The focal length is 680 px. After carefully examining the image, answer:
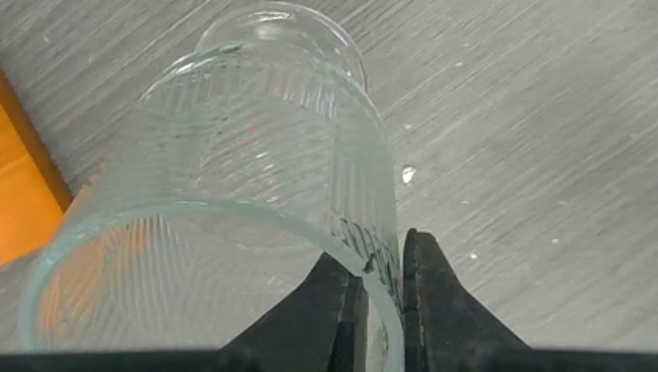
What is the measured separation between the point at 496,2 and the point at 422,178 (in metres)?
0.107

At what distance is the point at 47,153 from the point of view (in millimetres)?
386

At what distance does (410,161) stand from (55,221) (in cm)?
19.4

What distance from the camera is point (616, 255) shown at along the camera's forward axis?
39.4 centimetres

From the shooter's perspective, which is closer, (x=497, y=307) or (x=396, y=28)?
(x=396, y=28)

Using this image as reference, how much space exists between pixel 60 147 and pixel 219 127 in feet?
0.951

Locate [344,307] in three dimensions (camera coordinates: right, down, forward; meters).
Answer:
(0.003, 0.018, 0.100)

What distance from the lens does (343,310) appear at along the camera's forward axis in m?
0.098

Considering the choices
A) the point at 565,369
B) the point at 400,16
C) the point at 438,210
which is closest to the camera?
the point at 565,369

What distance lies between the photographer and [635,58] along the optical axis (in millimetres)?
367

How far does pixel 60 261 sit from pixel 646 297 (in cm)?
37.4

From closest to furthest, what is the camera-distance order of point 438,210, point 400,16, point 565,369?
1. point 565,369
2. point 400,16
3. point 438,210

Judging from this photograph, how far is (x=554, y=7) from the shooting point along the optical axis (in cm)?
36.1

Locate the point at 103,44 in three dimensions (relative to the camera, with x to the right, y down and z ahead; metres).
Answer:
(-0.120, -0.076, 0.372)

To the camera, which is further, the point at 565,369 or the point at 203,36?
the point at 203,36

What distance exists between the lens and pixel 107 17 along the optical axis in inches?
14.53

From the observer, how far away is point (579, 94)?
14.65 inches

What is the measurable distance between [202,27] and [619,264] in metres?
0.279

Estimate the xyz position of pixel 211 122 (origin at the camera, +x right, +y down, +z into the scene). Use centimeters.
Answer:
(-2.1, -1.2, 12.7)

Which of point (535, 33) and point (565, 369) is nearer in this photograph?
point (565, 369)

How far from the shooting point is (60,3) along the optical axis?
1.207 feet

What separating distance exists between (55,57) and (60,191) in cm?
7.2

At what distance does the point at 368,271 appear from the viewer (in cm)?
11.3
